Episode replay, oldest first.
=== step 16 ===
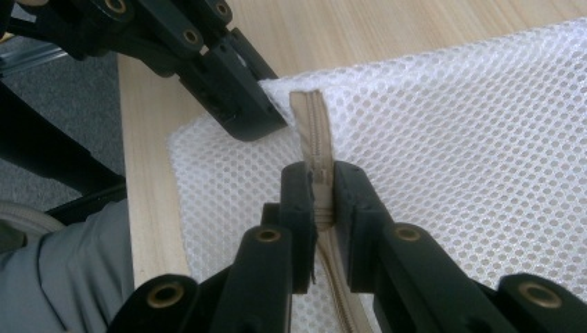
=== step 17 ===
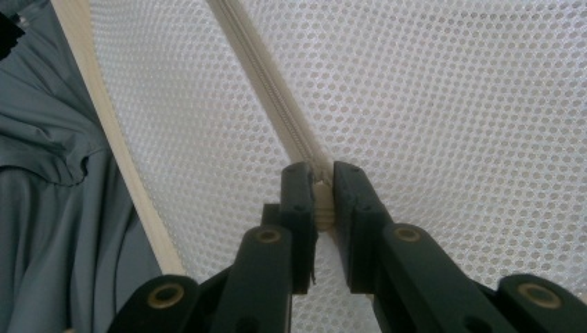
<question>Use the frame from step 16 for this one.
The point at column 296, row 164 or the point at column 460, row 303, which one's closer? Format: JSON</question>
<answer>{"result": "point at column 460, row 303"}</answer>
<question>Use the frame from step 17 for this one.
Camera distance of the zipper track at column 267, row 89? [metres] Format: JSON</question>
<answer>{"result_m": 0.145}</answer>
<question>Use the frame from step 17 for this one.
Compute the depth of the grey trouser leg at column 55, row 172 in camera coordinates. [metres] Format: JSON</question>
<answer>{"result_m": 0.245}</answer>
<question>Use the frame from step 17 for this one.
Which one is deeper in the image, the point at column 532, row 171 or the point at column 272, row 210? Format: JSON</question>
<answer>{"result": "point at column 532, row 171"}</answer>
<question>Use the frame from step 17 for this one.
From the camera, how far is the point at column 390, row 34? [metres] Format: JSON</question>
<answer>{"result_m": 0.147}</answer>
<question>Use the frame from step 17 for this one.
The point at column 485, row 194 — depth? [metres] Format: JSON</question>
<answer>{"result_m": 0.137}</answer>
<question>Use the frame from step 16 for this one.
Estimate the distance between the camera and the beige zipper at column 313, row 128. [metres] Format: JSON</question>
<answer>{"result_m": 0.110}</answer>
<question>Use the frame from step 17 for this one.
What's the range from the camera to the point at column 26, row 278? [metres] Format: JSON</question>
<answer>{"result_m": 0.201}</answer>
